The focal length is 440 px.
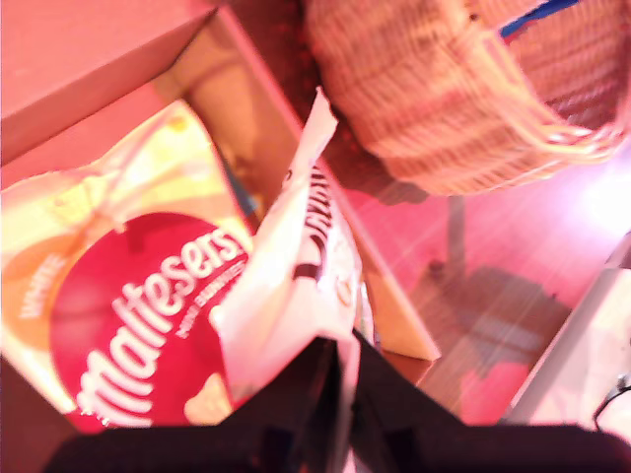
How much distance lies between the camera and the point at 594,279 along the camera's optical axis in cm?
47.2

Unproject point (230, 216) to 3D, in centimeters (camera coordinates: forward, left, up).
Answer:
(22.3, 4.6, 1.3)

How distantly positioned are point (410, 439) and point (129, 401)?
0.545ft

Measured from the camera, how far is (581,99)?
10.95 inches

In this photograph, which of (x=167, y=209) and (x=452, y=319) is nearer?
(x=167, y=209)

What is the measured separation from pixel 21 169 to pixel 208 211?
79mm

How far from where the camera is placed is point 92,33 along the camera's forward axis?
0.151m

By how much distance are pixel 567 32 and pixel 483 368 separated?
0.253 m

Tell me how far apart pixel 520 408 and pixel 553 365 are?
5.8 centimetres

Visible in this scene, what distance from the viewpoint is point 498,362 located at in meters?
0.377

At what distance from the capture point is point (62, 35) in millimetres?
146

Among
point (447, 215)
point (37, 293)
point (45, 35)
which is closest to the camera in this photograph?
point (45, 35)

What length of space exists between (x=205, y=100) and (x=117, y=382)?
136 mm

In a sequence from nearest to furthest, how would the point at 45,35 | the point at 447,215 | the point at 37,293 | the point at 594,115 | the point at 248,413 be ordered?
1. the point at 248,413
2. the point at 45,35
3. the point at 37,293
4. the point at 594,115
5. the point at 447,215

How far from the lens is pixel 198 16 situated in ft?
0.559

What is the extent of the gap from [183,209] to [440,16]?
0.459ft

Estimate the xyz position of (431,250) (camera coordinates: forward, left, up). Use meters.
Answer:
(0.334, -0.082, -0.007)

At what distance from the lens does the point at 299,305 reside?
3.74 inches

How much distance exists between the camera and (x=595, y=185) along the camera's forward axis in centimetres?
47.9

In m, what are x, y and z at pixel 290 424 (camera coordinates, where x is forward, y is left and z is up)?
(0.077, 0.006, -0.032)

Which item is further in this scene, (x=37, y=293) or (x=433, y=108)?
(x=433, y=108)

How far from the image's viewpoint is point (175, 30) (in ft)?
0.547

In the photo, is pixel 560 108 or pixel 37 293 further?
pixel 560 108
